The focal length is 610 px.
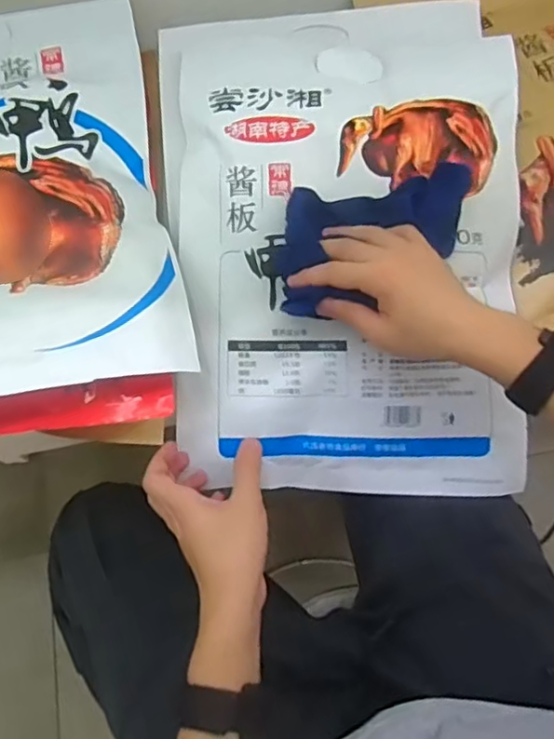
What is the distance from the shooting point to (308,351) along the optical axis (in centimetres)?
54.6

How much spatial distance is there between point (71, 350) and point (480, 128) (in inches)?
16.13

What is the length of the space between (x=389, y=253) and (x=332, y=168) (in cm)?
10.8

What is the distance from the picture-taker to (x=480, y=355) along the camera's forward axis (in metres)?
0.460

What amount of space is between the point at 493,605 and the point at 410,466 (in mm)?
121

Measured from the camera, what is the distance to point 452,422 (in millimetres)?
567

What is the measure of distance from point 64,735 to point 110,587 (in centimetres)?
57.4

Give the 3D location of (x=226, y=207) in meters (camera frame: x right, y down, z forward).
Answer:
(-0.047, -0.150, 0.532)

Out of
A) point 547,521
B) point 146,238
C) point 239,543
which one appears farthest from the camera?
point 547,521

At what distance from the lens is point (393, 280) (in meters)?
0.474

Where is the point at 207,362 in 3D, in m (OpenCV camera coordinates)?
(-0.065, -0.011, 0.549)

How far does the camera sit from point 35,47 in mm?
568

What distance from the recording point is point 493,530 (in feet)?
1.834

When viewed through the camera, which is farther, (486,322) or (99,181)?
(99,181)

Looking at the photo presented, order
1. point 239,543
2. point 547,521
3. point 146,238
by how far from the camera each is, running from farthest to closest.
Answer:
point 547,521 > point 146,238 > point 239,543

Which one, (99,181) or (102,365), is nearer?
(102,365)

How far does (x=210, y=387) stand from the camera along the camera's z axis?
553 millimetres

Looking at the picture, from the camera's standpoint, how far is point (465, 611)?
540mm

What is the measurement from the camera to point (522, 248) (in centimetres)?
58.7

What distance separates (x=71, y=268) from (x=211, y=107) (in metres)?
0.197

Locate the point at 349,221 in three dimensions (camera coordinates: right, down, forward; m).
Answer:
(0.062, -0.135, 0.530)

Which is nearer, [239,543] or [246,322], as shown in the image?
[239,543]

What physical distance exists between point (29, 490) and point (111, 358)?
2.460 ft
